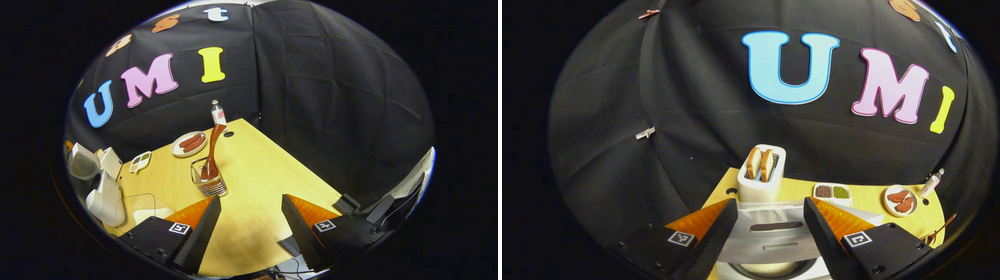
**Question:** ok so the surface at <648, 165> and the toaster located at <761, 174>, which one is further away from the camera in this shot
Reply in plain English.
**Answer:** It would be the surface at <648, 165>.

**Question:** From where the camera is, is the surface at <758, 159> the more distant one compared to the surface at <671, 199>? Write 1 for yes and 0 for no.
**Answer:** 0

**Question:** What is the distance between the camera and the surface at <705, 110>? Reply in plain English.
**Answer:** It's about 24.1 inches away.

**Question:** Say the depth of the surface at <813, 77>. Reply in plain English.
**Answer:** The surface at <813, 77> sits about 17.2 inches away.

**Question:** How far off is the surface at <771, 182> from whoever took this picture? Reply in plain English.
**Answer:** The camera is 17.0 inches from the surface at <771, 182>.

**Question:** In three-dimensional space, how far apart are the surface at <771, 182> and the toaster located at <761, 174>? Reply in plain English.
**Answer:** Looks like 1.6 inches.

**Question:** 33 inches: is the surface at <743, 199> farther than that from the camera? Write 1 for yes and 0 for no.
**Answer:** 0

**Question:** How far off is the surface at <705, 110> from the surface at <743, 199>? Reply in plain English.
**Answer:** approx 16.9 inches

